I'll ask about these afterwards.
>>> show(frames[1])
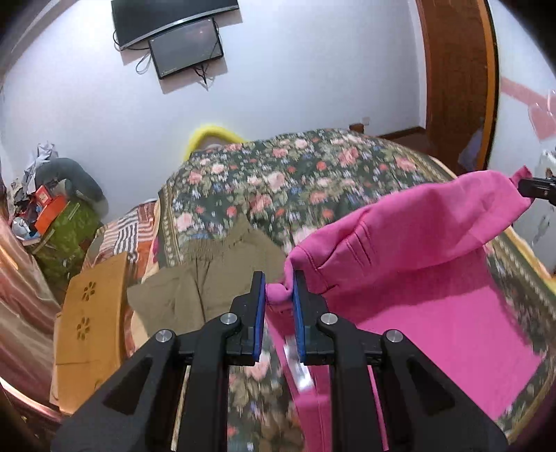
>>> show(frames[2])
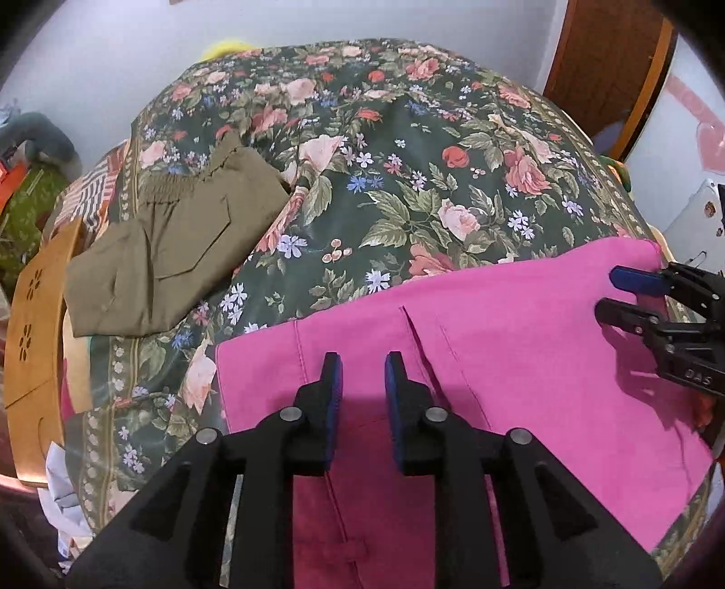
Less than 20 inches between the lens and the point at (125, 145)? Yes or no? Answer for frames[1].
No
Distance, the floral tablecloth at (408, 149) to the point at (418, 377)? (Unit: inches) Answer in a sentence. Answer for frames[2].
In the real scene, the floral tablecloth at (408, 149) and the point at (418, 377) are separated by 7.4 inches, point to point.
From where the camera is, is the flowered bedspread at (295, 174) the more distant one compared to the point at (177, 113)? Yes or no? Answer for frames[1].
No
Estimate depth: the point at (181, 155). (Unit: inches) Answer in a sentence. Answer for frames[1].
Along the camera's viewing axis, the point at (181, 155) is 49.4 inches out.
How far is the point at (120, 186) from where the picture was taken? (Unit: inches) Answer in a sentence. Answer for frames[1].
The depth of the point at (120, 186) is 46.1 inches.
